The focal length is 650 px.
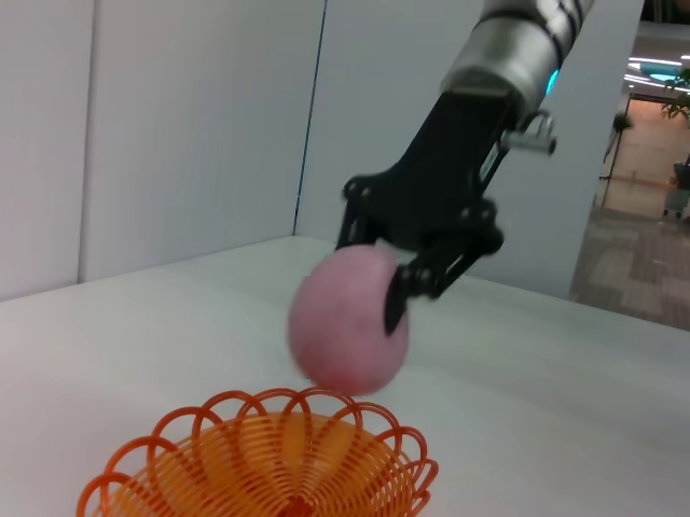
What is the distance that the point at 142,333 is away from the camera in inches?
20.20

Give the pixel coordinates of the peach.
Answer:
[347, 319]

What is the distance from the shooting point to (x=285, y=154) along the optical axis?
902 mm

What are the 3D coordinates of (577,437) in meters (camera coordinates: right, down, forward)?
(0.167, 0.123, 0.462)

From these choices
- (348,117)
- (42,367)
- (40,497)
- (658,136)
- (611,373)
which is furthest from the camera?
(658,136)

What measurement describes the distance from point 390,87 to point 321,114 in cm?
10.7

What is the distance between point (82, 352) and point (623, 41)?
73.0 centimetres

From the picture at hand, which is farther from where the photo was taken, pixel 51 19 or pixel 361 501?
pixel 51 19

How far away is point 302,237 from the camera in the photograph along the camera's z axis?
3.175ft

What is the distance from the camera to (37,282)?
56.4 cm

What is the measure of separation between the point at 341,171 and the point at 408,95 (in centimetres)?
14.2

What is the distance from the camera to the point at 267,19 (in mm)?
802

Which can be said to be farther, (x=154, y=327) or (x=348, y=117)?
(x=348, y=117)

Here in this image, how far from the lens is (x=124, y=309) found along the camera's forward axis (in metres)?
0.558

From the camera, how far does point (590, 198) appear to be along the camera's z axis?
86.4 centimetres

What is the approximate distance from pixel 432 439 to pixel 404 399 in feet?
0.183

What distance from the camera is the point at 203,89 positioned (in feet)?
2.339

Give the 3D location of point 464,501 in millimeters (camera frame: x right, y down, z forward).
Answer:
(69, 131, 360)
